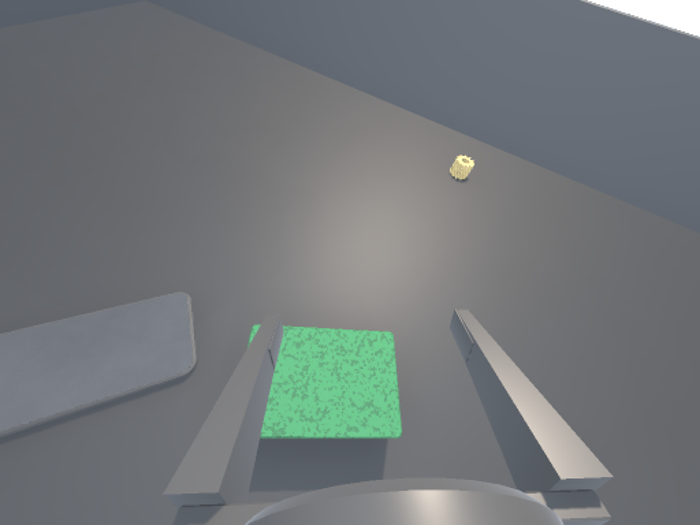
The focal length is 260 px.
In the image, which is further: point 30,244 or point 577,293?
point 577,293

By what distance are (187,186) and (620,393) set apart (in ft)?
1.616

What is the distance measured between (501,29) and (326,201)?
36.6 cm

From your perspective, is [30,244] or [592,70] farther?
[592,70]

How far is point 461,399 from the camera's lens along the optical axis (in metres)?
0.223

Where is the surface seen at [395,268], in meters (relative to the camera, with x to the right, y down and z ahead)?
(0.050, 0.007, 0.286)

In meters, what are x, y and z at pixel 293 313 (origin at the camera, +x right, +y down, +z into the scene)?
(-0.052, 0.047, 0.241)

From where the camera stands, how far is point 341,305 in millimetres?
252

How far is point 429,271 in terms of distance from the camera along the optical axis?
29.1cm

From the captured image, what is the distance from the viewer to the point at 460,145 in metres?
0.442

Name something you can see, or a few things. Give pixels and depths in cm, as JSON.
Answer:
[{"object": "phone", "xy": [93, 360], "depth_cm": 19.1}, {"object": "gear", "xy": [461, 167], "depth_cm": 37.5}, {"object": "sponge", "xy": [332, 386], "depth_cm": 18.3}]

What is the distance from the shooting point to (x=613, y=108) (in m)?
0.385

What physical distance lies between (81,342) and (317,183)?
0.268m

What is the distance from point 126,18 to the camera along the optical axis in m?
0.506

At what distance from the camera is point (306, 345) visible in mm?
195

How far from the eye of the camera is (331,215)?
0.313 meters

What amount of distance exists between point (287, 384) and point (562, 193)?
0.482m

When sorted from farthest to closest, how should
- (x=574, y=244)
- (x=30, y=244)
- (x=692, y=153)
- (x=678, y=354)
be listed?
(x=692, y=153), (x=574, y=244), (x=678, y=354), (x=30, y=244)
